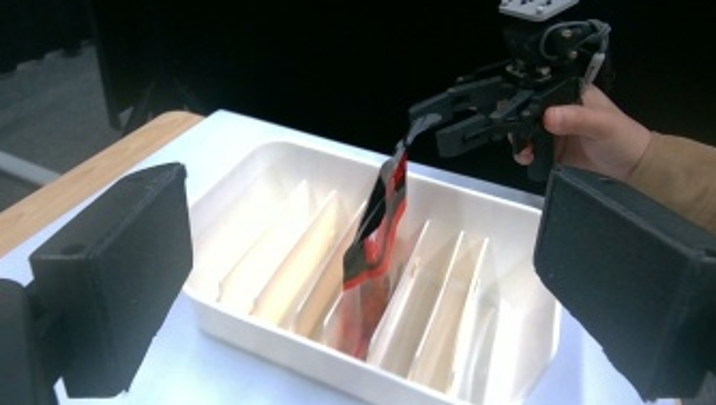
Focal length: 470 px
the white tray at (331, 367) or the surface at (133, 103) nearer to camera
The white tray at (331, 367) is closest.
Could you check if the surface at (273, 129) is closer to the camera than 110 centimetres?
yes
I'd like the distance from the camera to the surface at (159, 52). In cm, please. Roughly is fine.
Looks like 135 centimetres.
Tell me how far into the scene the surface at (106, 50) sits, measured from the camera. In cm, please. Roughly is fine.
Approximately 124 centimetres.
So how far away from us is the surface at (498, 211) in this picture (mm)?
Looks like 337 millimetres.
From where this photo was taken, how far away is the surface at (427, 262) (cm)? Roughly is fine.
Approximately 37 centimetres.
